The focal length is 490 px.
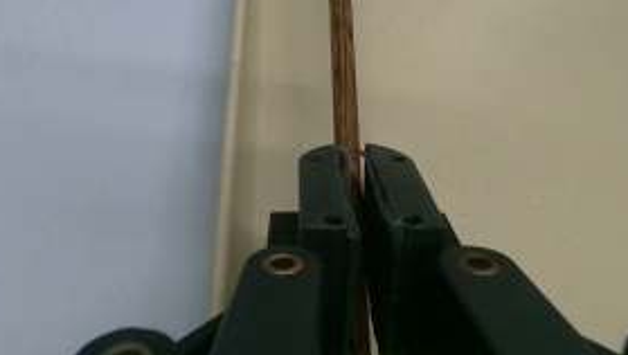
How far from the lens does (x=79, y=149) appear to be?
0.125 m

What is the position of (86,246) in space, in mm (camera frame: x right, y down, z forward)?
(-53, 16, 113)

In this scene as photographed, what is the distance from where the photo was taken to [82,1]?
152mm

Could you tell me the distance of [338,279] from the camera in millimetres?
79

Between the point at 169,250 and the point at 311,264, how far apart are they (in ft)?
0.186

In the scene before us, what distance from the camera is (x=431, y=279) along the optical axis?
77 mm

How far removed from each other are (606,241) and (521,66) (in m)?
0.073

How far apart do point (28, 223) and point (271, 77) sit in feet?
0.261

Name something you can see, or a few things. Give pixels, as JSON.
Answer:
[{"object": "brown chopstick", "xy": [343, 59]}]

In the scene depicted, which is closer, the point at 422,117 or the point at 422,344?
the point at 422,344

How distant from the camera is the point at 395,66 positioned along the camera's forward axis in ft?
0.561

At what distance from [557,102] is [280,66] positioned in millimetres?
105

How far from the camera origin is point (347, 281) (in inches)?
3.12

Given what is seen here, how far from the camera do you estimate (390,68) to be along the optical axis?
17.0 cm

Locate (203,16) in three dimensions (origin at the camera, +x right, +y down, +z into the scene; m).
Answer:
(-0.037, -0.054, 0.161)

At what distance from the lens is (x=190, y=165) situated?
0.428ft

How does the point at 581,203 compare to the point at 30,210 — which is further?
the point at 581,203

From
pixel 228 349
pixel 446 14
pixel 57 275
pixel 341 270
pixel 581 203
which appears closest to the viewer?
pixel 228 349
